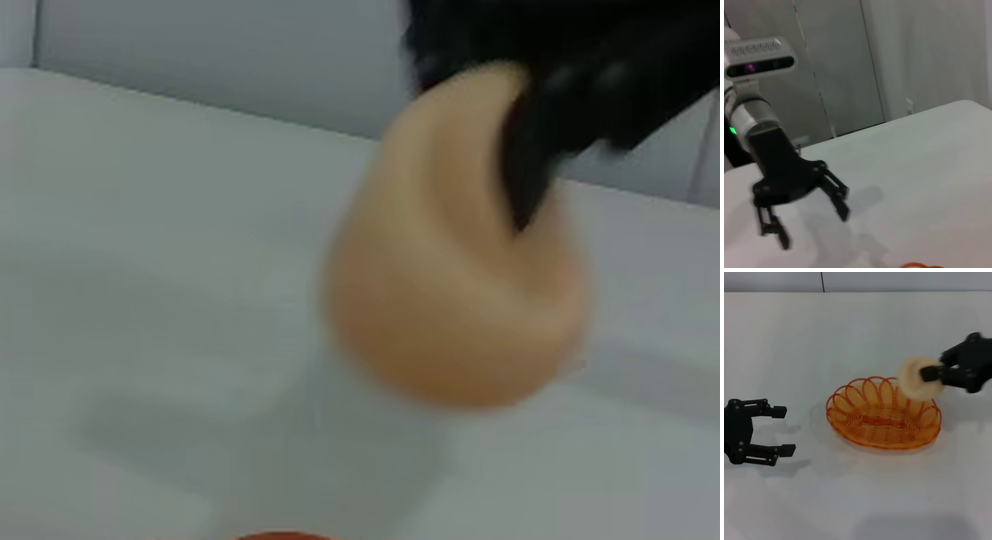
1. What's the distance to the point at (388, 20) from the camera position (cm)?
about 94.8 centimetres
2. What's the distance to the point at (631, 175) from the camera position (cm)?
about 95.2 centimetres
3. What's the distance to the point at (603, 530) from the camera position (cm)?
about 57.0 centimetres
4. What's the distance to the point at (663, 459) from the camera position (cm)?
about 63.2 centimetres
5. What's the distance to the point at (667, 434) from the camera position (cm)?
about 65.4 centimetres
6. What's the distance to the point at (151, 481) from the camera position (cm)?
about 54.3 centimetres
7. Checking: how far is the point at (142, 271) from my camera right now (cm)?
about 71.6 centimetres
